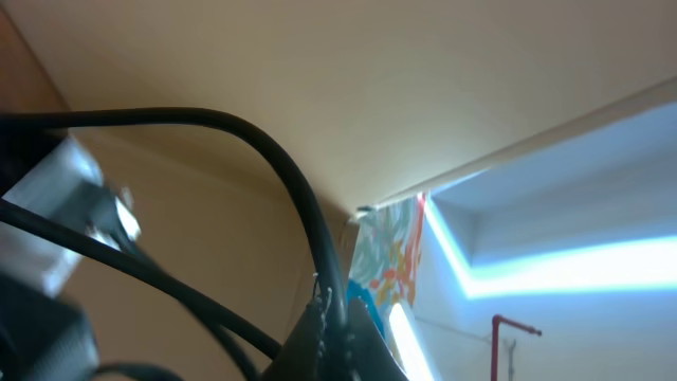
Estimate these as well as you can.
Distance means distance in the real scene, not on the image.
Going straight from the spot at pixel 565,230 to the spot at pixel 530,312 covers 0.66m.
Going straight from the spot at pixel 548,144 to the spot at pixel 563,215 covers 2.50m.
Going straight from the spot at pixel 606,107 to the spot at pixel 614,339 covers 2.30m.
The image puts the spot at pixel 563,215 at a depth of 2.56m.
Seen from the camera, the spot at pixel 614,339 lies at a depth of 2.02m.
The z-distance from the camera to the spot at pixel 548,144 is 0.49m.
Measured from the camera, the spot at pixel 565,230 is 2.51m away.
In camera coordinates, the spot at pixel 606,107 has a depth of 0.40m.
